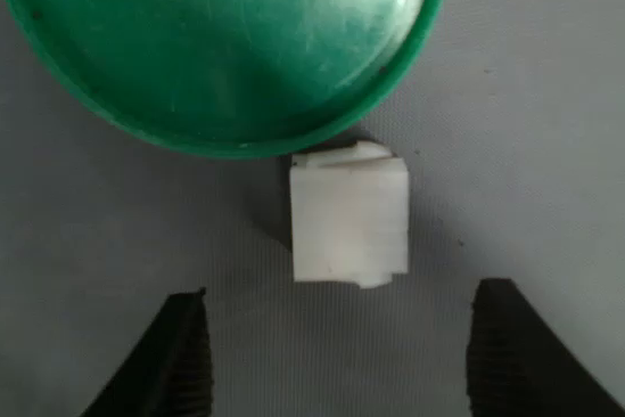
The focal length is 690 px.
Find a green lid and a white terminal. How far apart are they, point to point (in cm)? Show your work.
Green lid: pixel (215, 0), depth ≈ 14.1 cm
White terminal: pixel (350, 221), depth ≈ 14.5 cm
Offset in the image plane ≈ 5.3 cm
Depth offset = 14.5 − 14.1 = 0.4 cm
Distance = √(offset in the image plane² + depth offset²) = √(5.3² + 0.4²) = 5.3 cm
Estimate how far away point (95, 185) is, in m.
0.15
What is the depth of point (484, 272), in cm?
16.0
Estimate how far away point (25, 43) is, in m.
0.15
